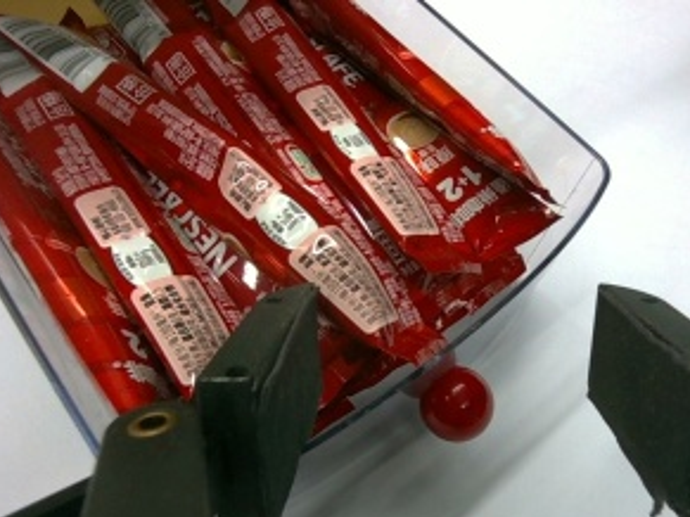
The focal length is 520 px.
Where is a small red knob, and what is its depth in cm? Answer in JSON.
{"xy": [456, 401], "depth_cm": 11.5}
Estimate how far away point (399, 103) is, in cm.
15.1
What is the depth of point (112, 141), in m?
0.128
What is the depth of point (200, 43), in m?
0.143
